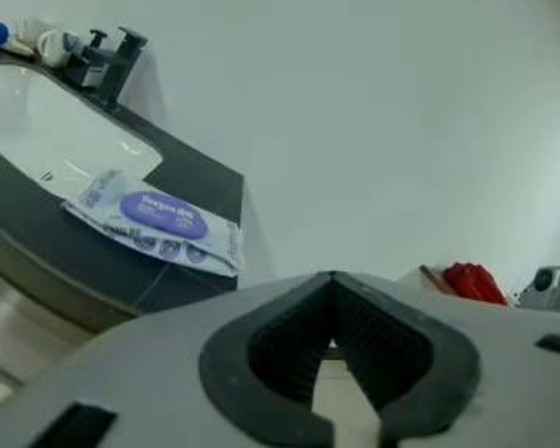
the pack near <157, 225>/pixel <436, 66> closer to camera = the pack near <157, 225>
range to pixel <456, 31> = 45.3 cm
distant one of pixel <163, 197>, pixel <506, 133> = pixel <506, 133>
camera range to pixel <530, 247> = 137.0 cm
depth to pixel <406, 208> = 83.1 cm
the pack near <157, 225> ↔ pixel <356, 267> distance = 84.1 cm
